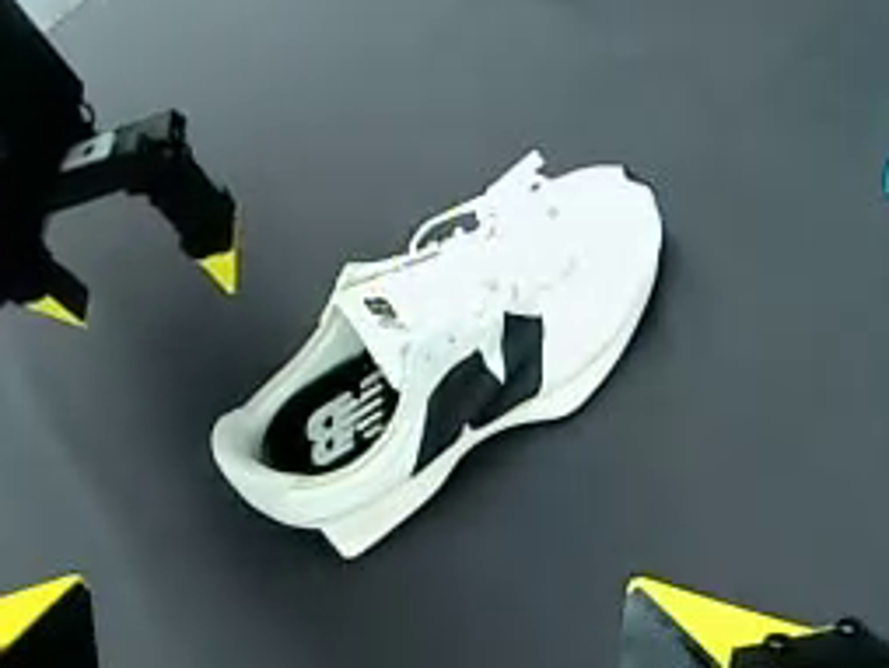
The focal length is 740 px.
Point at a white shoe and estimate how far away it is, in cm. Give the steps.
Pixel: (491, 330)
Edges: (387, 259), (500, 428)
Size in the image = sqrt((500 - 387)**2 + (428 - 259)**2) = 203 px
Real size ~ 11.0 cm
Distance from the camera = focal length * real size / size in the image = 740 * 11.0 / 203 = 40.1 cm
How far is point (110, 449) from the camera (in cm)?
53.0
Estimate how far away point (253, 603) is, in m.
0.439
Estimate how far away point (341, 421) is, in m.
0.418
